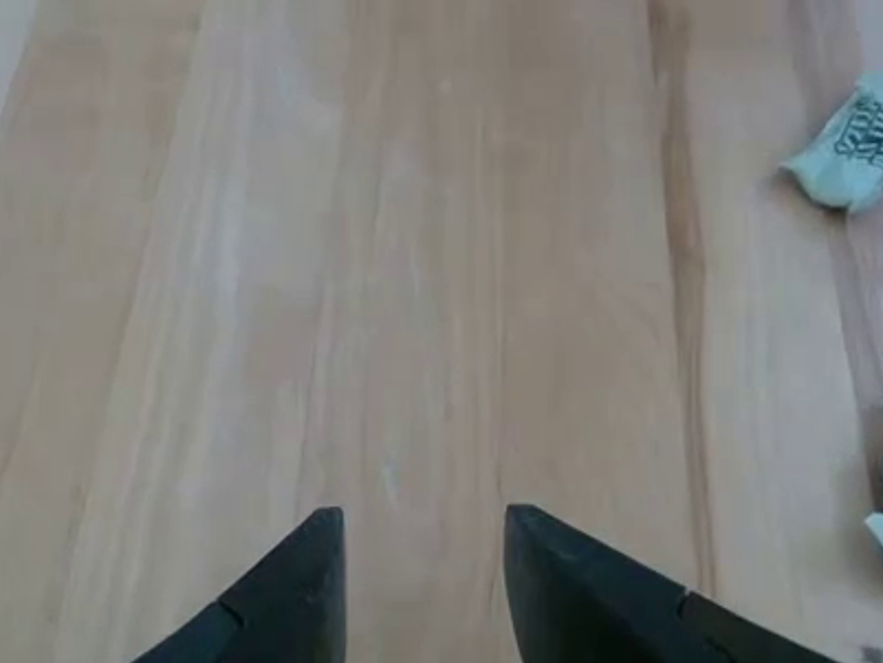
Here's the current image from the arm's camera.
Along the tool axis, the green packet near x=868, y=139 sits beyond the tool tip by 4.8 inches.
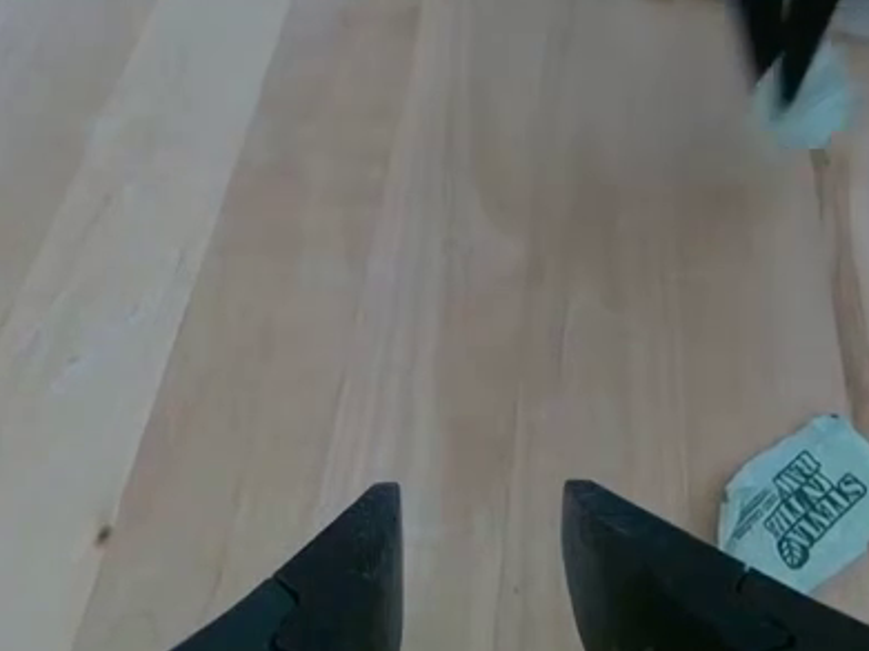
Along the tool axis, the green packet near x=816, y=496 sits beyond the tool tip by 2.5 inches.
